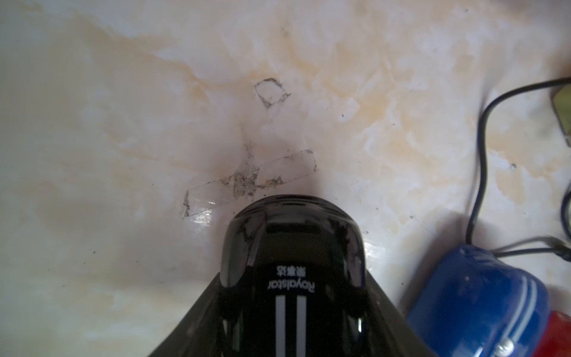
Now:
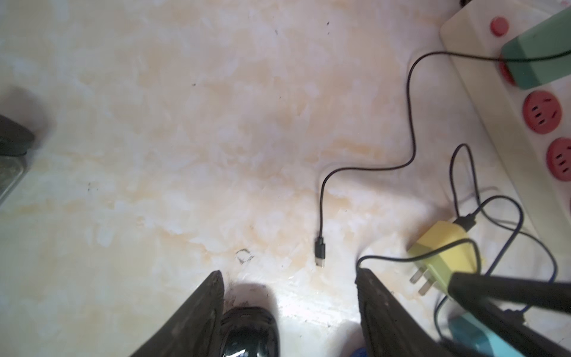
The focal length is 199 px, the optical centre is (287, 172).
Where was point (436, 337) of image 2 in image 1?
[558, 231]
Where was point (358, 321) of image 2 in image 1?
[456, 209]
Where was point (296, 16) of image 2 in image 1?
out of view
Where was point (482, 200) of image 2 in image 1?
out of view
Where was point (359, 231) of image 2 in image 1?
[482, 55]
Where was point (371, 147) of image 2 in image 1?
out of view
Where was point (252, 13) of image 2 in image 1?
out of view
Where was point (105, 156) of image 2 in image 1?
out of view
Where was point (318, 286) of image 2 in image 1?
[401, 154]
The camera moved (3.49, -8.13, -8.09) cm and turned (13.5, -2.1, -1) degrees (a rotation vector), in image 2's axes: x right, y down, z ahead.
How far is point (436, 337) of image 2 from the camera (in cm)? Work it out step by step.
Same point in image 1: (558, 231)
Lens distortion: small, but non-square pixels can throw off triangulation
Depth ≈ 19.0 cm
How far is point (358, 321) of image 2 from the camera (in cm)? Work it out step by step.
Same point in image 1: (456, 209)
Lens distortion: small, but non-square pixels can throw off triangulation
Depth ≈ 18.3 cm
